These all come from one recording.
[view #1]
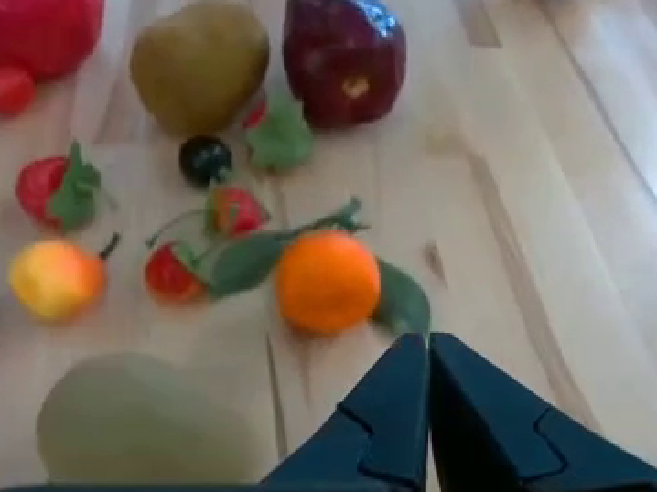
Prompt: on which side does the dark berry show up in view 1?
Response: Left

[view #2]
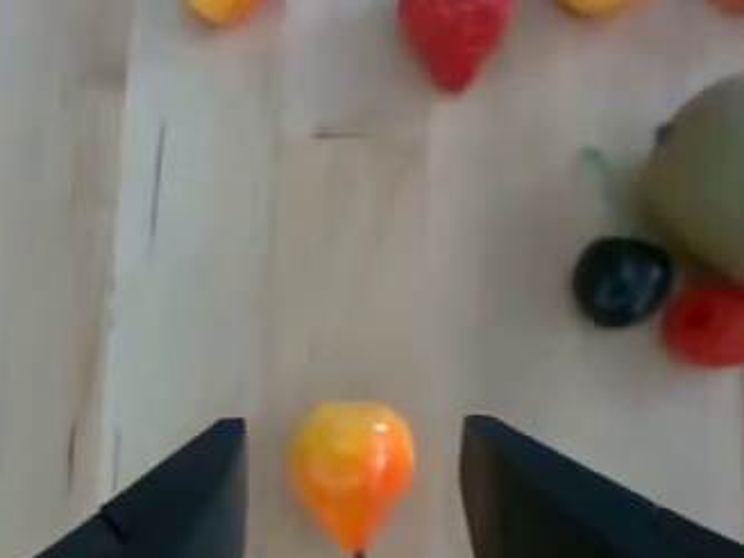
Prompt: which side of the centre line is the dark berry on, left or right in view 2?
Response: Right

